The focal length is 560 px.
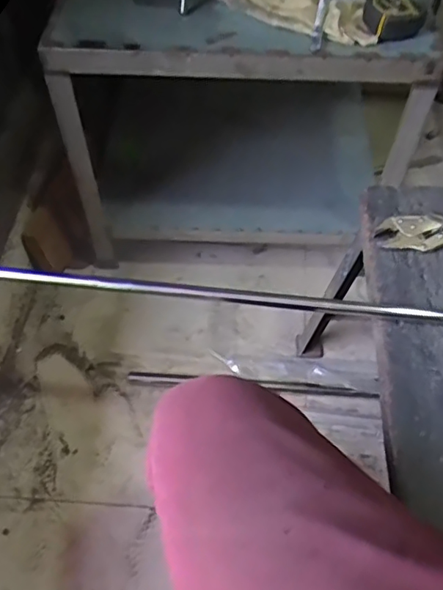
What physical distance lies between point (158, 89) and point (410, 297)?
0.72 metres

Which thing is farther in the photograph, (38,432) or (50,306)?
(50,306)

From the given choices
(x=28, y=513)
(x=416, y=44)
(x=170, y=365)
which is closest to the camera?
(x=416, y=44)

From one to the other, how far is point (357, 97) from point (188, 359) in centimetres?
69.4

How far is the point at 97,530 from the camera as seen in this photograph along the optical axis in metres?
0.95

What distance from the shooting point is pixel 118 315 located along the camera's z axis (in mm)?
1163

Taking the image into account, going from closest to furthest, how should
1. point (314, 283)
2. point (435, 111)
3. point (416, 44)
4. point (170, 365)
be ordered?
point (416, 44), point (170, 365), point (314, 283), point (435, 111)

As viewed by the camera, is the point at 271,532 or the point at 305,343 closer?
the point at 271,532

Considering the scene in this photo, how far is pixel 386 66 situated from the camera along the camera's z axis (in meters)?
0.79

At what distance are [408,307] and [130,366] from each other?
1.958 ft

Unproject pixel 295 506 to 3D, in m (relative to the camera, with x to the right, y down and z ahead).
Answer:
(0.057, 0.162, 0.430)

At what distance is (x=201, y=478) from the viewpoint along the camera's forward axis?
1.430 feet

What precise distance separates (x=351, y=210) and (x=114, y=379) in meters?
0.58

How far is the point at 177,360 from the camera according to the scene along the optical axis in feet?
3.71

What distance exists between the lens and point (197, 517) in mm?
427

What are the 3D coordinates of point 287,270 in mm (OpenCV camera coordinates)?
(151, -57, 1271)

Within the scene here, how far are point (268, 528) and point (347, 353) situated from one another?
724 mm

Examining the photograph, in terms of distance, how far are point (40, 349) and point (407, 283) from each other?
742 mm

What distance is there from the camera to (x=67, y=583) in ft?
2.99

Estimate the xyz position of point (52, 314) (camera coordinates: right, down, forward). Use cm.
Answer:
(-35.0, 3.9, 116.0)

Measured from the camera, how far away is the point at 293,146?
109.8 cm

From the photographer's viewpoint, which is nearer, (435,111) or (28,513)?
(28,513)

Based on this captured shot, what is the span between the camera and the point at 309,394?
109.6cm
